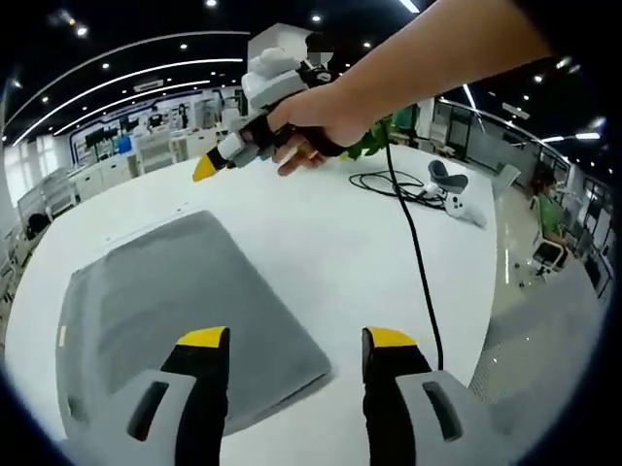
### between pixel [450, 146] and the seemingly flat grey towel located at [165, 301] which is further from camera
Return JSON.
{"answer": "pixel [450, 146]"}

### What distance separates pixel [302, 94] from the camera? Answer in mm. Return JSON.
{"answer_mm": 161}

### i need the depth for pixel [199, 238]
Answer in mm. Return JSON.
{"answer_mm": 332}

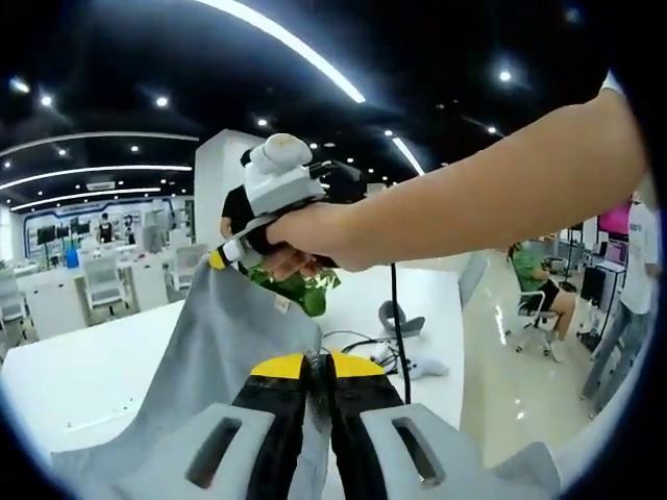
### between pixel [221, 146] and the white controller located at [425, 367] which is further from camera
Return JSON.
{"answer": "pixel [221, 146]"}

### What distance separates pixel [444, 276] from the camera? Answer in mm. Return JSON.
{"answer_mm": 1328}

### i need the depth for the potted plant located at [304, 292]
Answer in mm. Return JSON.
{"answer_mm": 596}

